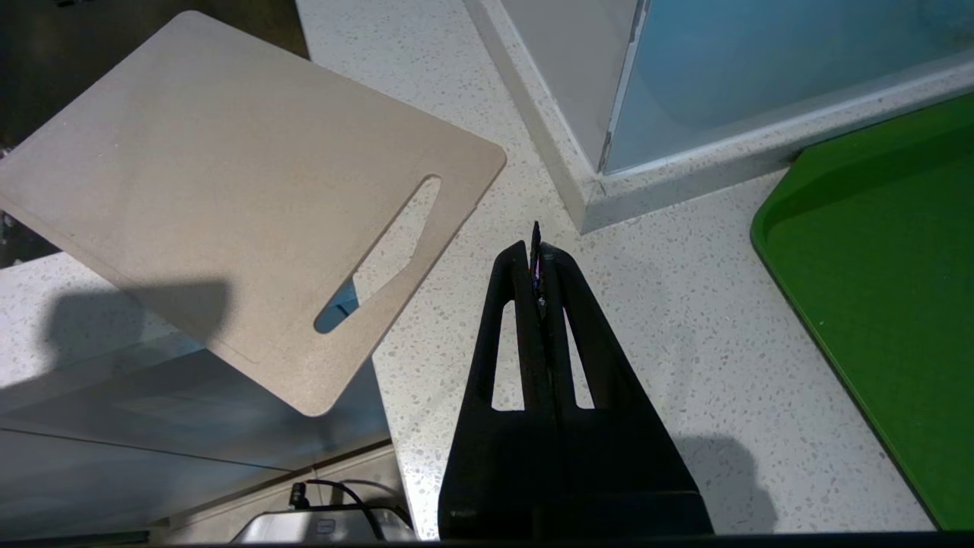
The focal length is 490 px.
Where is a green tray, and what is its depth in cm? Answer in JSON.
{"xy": [864, 219], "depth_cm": 34.7}
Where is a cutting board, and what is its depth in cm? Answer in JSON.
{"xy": [221, 177], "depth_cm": 39.1}
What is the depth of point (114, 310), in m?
0.35
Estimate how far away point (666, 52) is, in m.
0.23
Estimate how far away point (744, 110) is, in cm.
29.8
